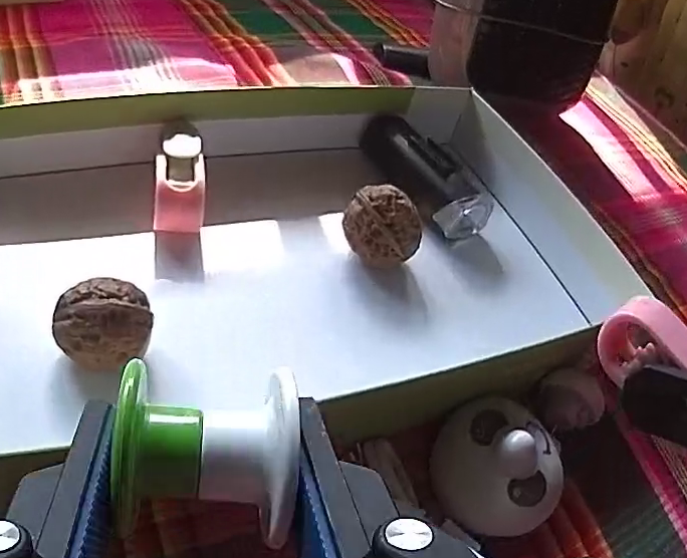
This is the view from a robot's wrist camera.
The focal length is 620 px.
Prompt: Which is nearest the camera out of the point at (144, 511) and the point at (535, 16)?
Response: The point at (144, 511)

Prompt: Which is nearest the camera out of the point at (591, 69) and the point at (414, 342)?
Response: The point at (414, 342)

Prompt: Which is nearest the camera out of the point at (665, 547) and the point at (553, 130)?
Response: The point at (665, 547)

